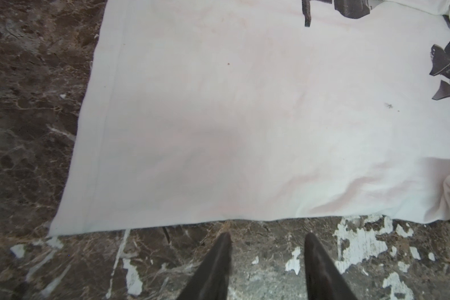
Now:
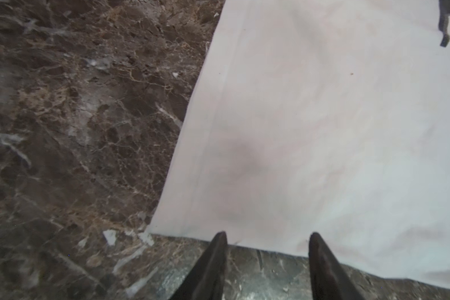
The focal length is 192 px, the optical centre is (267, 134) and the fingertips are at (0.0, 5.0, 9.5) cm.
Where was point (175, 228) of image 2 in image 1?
[76, 226]
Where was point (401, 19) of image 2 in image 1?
[268, 10]
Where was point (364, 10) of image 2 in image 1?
[235, 8]
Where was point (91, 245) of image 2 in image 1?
[1, 262]
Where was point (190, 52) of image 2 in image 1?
[75, 73]
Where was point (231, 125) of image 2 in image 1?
[123, 128]
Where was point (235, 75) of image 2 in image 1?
[121, 85]
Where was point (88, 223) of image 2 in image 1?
out of view
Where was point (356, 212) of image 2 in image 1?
[245, 176]
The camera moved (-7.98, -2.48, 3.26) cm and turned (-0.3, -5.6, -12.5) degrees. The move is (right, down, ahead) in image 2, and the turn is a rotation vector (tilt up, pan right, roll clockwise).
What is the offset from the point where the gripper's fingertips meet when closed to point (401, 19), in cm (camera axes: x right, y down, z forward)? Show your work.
Match in image 1: (268, 10)
Lens distortion: small
With the camera's turn undone = (268, 10) rotated by (0.3, 5.6, 12.5) degrees = (314, 12)
Parallax in x = 314 - 401 = -87 px
Pixels from centre = 314 - 267 = 47 px
Depth = (focal length × move right - pixels from centre × move ahead) / parallax = (192 × (-7.98) - 47 × 3.26) / (-87) = (-1532.16 - 153.22) / (-87) = -1685.38 / (-87) = 19.4 cm
Right of the camera ≈ 13.6 cm
Down from the camera ≈ -11.0 cm
From the fingertips = (right, down, depth) - fingertips = (13.6, -11.0, 19.4) - (0.0, 5.0, 9.5) = (13.6, -16.0, 9.9) cm
If I closed now, would that point be between the fingertips? no
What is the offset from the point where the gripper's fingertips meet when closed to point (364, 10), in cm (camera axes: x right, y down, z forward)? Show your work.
Match in image 1: (235, 8)
Lens distortion: small
With the camera's turn undone = (235, 8) rotated by (0.3, 5.6, 12.5) degrees = (282, 5)
Parallax in x = 282 - 364 = -82 px
Pixels from centre = 282 - 267 = 15 px
Depth = (focal length × move right - pixels from centre × move ahead) / parallax = (192 × (-7.98) - 15 × 3.26) / (-82) = (-1532.16 - 48.9) / (-82) = -1581.06 / (-82) = 19.3 cm
Right of the camera ≈ 9.8 cm
Down from the camera ≈ -11.7 cm
From the fingertips = (right, down, depth) - fingertips = (9.8, -11.7, 19.3) - (0.0, 5.0, 9.5) = (9.8, -16.7, 9.8) cm
If I closed now, would that point be between the fingertips? no
